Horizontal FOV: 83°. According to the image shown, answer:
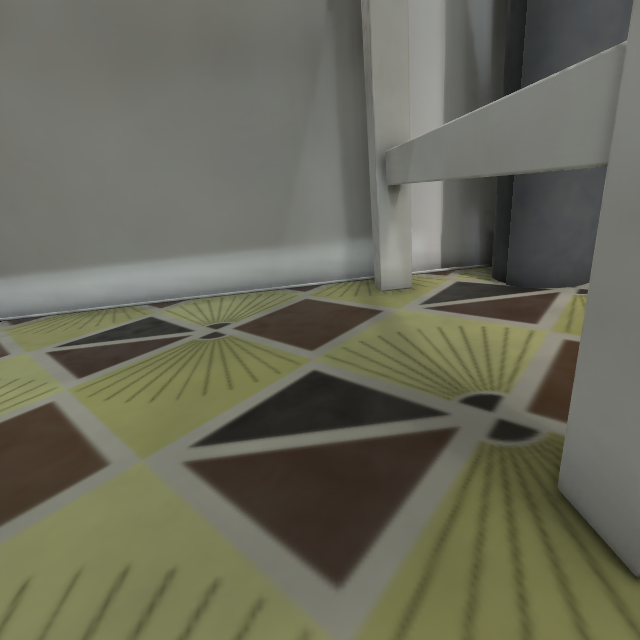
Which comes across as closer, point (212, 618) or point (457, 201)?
point (212, 618)

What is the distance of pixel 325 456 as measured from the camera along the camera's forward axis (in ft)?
0.674

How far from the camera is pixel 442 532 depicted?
15.4 cm

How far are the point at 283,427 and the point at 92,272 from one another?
484mm

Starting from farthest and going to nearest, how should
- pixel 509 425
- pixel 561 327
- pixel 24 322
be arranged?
pixel 24 322, pixel 561 327, pixel 509 425

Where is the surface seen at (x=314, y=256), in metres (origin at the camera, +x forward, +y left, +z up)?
(0.574, 0.009, 0.101)

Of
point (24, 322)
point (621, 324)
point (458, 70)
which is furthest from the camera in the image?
point (24, 322)

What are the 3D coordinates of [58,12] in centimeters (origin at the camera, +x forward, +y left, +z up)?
(45.1, 32.8, 38.5)

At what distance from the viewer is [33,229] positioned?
0.533m

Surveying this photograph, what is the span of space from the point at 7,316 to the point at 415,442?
26.20 inches

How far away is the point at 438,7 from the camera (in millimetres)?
476

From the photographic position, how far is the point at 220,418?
252 millimetres

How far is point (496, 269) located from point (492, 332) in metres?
0.197

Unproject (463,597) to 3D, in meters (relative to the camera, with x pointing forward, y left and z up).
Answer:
(0.130, -0.052, -0.100)

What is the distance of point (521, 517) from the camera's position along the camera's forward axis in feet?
0.516

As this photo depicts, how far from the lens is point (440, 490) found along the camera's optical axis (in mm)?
175

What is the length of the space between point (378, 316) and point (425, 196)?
25.2cm

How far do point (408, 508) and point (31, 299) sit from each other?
64.7 cm

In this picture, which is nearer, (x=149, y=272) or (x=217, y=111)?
(x=217, y=111)

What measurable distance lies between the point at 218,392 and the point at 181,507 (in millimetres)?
112

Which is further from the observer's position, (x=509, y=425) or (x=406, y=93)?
(x=406, y=93)

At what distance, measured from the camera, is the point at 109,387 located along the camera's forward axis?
12.35 inches

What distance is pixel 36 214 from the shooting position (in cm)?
52.6
